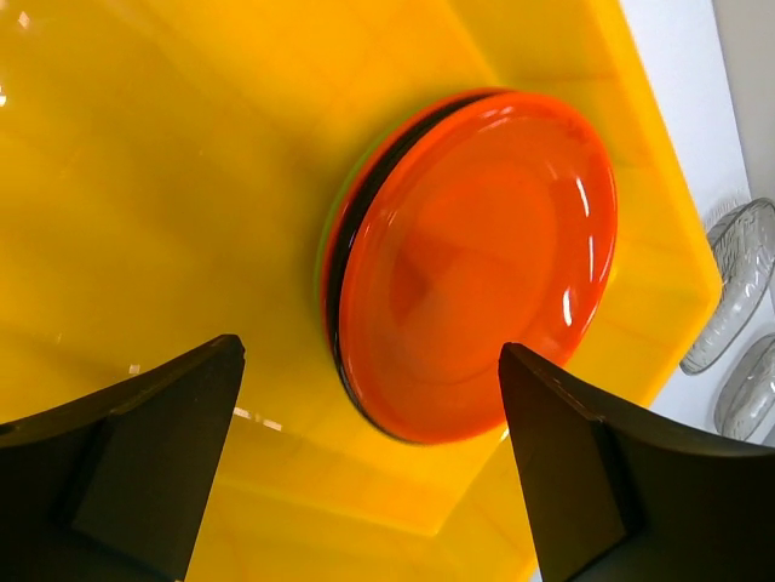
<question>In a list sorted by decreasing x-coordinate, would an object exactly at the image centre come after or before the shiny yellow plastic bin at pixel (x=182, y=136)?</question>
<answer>Before.</answer>
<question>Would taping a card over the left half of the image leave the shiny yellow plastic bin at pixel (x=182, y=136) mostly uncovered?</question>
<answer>No.</answer>
